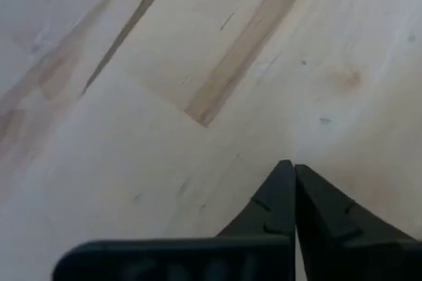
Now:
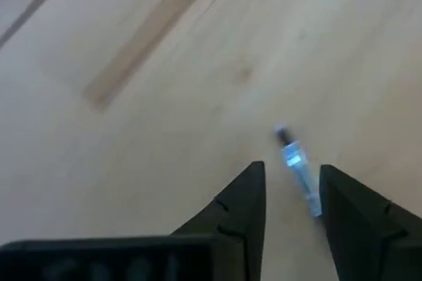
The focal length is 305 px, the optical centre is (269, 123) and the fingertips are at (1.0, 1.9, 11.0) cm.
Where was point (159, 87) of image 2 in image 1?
[262, 99]
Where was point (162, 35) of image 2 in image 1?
[263, 40]
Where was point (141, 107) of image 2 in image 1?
[244, 121]
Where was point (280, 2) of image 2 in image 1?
out of view
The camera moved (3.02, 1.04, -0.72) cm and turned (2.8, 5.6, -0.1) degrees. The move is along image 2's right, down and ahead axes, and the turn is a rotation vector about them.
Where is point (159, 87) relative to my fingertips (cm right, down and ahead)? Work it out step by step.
Same point in image 1: (262, 99)
Lens distortion: small
Corrected for the turn = (262, 99) rotated by (-2.8, -5.6, 0.1) degrees = (232, 114)
Disparity in x = 232 - 159 = 73 px
Pixels from centre = 232 - 269 = -37 px
Depth = (focal length * move right - pixels from centre * move ahead) / disparity = (305 * 3.02 - (-37) * (-0.72)) / 73 = (921.1 - 26.64) / 73 = 894.46 / 73 = 12.3 cm
Right of the camera = (x - centre x) * depth / focal length = (159 - 269) * 12.3 / 305 = -4.4 cm
Down from the camera = (y - centre y) * depth / focal length = (87 - 123) * 12.3 / 305 = -1.5 cm
Offset = (right, down, depth) - fingertips = (-4.4, -1.5, 12.3) - (1.0, 1.9, 11.0) = (-5.4, -3.4, 1.3) cm
Between the fingers? no
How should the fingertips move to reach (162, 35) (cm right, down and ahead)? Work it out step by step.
Same point in image 1: (263, 40)
Lens distortion: small
Corrected for the turn = (263, 40) rotated by (-2.8, -5.6, 0.1) degrees = (233, 55)
Disparity in x = 233 - 162 = 71 px
Pixels from centre = 233 - 269 = -36 px
Depth = (focal length * move right - pixels from centre * move ahead) / disparity = (305 * 3.02 - (-36) * (-0.72)) / 71 = (921.1 - 25.92) / 71 = 895.18 / 71 = 12.6 cm
Right of the camera = (x - centre x) * depth / focal length = (162 - 269) * 12.6 / 305 = -4.4 cm
Down from the camera = (y - centre y) * depth / focal length = (35 - 123) * 12.6 / 305 = -3.6 cm
Offset = (right, down, depth) - fingertips = (-4.4, -3.6, 12.6) - (1.0, 1.9, 11.0) = (-5.4, -5.5, 1.6) cm
Between the fingers? no
